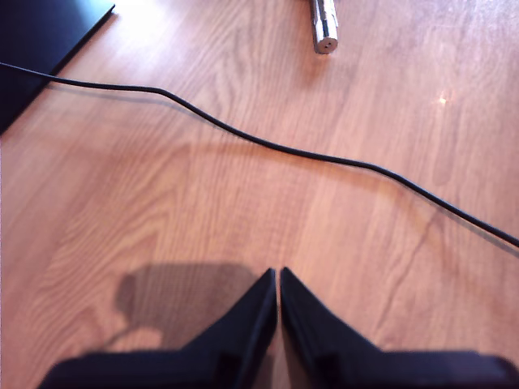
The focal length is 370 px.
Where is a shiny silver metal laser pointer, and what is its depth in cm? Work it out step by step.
Pixel: (323, 38)
Opposite edges: (315, 27), (337, 24)
Size in pixels = √((337 - 315)² + (27 - 24)²) = 22 px
True size ≈ 1.8 cm
Depth = focal length · true size / size in pixels = 370 · 1.8 / 22 = 30.3 cm
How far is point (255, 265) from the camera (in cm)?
23.7
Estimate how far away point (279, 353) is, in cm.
21.3
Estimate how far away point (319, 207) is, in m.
0.251
